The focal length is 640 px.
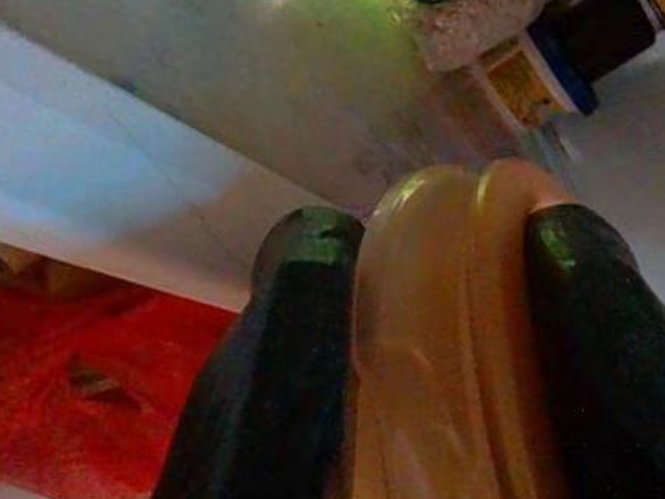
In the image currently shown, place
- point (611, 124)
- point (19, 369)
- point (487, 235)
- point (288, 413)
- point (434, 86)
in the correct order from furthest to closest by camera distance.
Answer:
point (611, 124) > point (434, 86) > point (19, 369) > point (487, 235) > point (288, 413)

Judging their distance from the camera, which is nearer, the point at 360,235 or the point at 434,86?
the point at 360,235

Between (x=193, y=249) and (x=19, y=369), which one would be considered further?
(x=19, y=369)

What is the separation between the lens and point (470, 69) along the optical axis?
0.405 meters

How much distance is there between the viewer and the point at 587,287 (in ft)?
0.222

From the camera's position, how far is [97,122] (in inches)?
3.77

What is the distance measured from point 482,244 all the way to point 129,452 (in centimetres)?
20.5

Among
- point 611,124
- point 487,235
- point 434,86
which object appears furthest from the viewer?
point 611,124

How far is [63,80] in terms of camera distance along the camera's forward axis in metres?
0.094

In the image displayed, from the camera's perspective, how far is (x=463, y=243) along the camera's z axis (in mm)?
81

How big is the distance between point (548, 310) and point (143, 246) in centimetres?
5.6

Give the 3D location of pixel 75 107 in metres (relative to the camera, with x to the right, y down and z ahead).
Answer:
(-0.037, -0.021, 0.094)

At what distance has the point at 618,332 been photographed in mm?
62

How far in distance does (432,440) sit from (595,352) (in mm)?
20

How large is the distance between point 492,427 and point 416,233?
28 mm

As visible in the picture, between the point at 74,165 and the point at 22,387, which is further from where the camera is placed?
the point at 22,387

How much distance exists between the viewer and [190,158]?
0.106m

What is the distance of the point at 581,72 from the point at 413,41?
15.7 cm

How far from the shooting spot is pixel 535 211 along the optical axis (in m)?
0.087

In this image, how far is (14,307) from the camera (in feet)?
0.787

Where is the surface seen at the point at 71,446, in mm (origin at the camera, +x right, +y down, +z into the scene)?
(-92, 69, 241)

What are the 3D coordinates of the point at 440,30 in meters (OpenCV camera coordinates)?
(0.056, -0.113, 0.319)

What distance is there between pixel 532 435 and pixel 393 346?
0.060 ft
